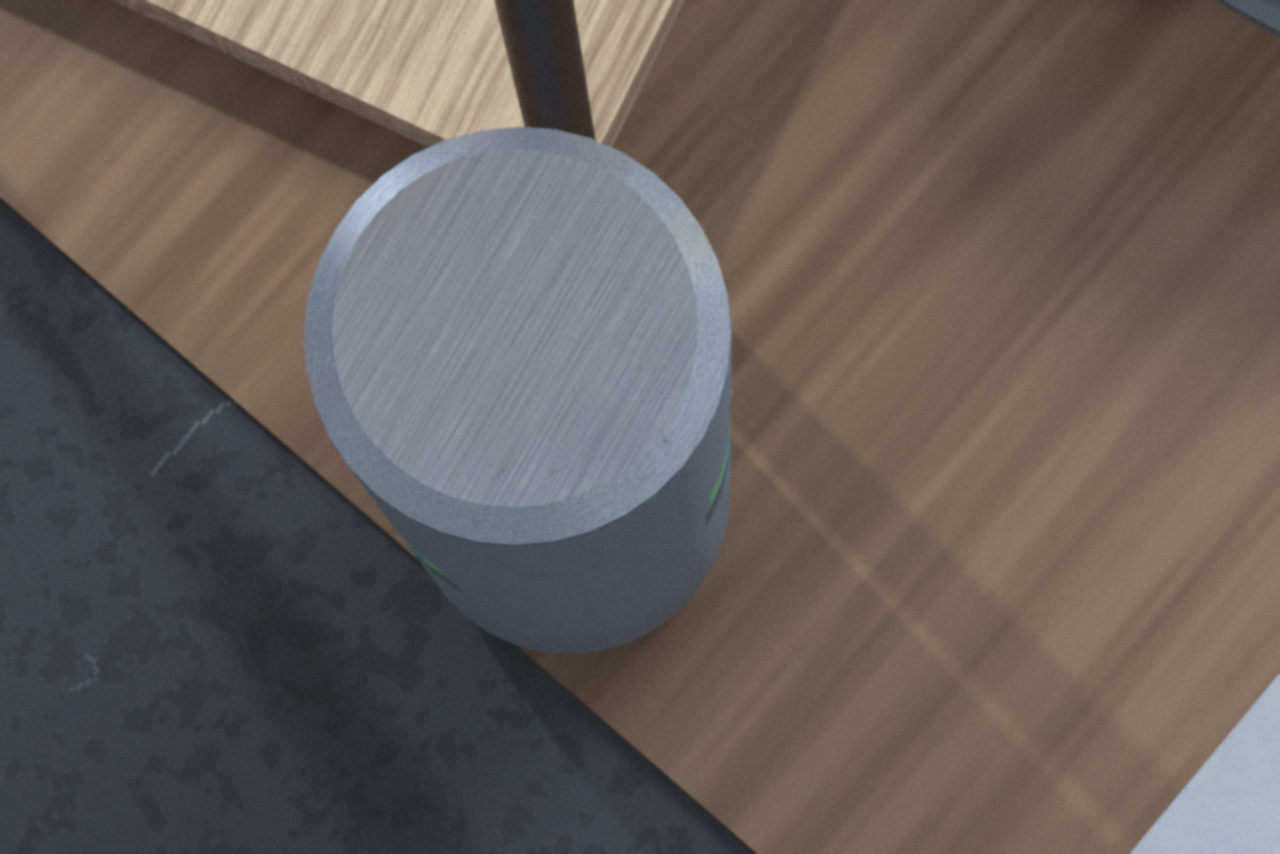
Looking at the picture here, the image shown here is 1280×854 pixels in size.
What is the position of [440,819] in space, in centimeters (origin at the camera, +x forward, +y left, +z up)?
(48.5, 3.3, -6.5)

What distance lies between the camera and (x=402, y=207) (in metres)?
0.364

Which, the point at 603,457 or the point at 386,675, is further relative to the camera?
the point at 386,675

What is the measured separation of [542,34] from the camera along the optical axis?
38.8 centimetres

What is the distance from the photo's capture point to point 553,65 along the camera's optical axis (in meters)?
0.402

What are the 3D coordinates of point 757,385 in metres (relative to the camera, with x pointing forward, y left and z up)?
(0.495, -0.020, 0.007)

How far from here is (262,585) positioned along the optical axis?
0.493 m

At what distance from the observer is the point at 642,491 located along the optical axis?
0.360m

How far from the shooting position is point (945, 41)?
505 millimetres

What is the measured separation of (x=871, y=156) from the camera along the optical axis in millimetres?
502

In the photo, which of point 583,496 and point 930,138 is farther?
point 930,138

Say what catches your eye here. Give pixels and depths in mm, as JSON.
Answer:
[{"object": "can", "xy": [532, 381], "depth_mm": 359}]

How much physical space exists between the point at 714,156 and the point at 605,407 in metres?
0.151

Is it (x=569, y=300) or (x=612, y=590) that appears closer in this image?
(x=569, y=300)

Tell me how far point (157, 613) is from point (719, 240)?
0.114 meters

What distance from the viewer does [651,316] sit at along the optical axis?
1.182ft
